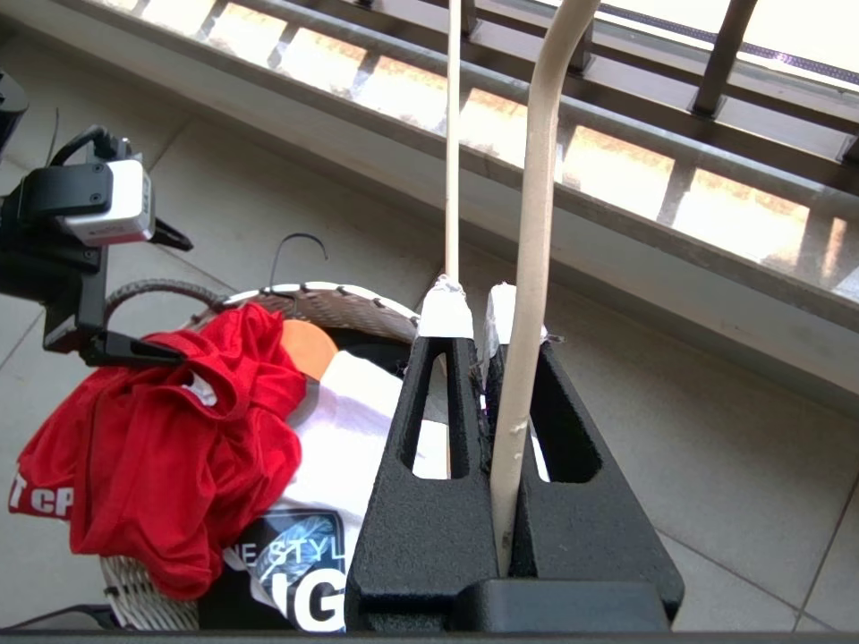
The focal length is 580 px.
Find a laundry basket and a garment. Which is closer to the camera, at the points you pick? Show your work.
Laundry basket: at (351, 311), depth ≈ 53.4 cm
Garment: at (160, 468), depth ≈ 39.6 cm
Comparison: 39.6 < 53.4
Answer: garment
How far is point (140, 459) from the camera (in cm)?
39.7
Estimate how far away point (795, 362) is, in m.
0.664
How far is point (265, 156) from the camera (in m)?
1.025
